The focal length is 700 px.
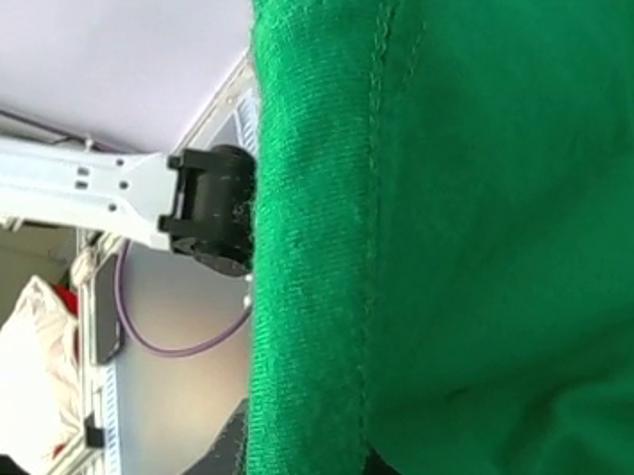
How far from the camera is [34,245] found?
3.23 m

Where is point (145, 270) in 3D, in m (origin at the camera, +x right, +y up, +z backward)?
(-0.223, -0.044, -0.909)

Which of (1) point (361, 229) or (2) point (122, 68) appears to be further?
(2) point (122, 68)

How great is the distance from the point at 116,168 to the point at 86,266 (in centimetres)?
60.4

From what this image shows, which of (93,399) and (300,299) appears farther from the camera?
(93,399)

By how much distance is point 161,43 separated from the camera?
800 mm

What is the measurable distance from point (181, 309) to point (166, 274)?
72 mm

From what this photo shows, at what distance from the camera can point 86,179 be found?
1.669 ft

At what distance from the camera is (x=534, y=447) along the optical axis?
208 millimetres

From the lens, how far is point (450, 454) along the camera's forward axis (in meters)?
0.19

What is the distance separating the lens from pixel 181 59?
82.4cm

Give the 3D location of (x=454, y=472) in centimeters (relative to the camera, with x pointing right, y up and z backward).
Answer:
(3.8, -6.4, -18.6)

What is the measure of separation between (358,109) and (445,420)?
12.2cm

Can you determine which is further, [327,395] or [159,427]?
[159,427]

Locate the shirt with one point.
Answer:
(584, 208)

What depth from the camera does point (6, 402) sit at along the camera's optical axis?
1.43m

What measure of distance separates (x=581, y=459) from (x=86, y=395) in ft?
2.86

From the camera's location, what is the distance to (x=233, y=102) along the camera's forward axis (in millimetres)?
827
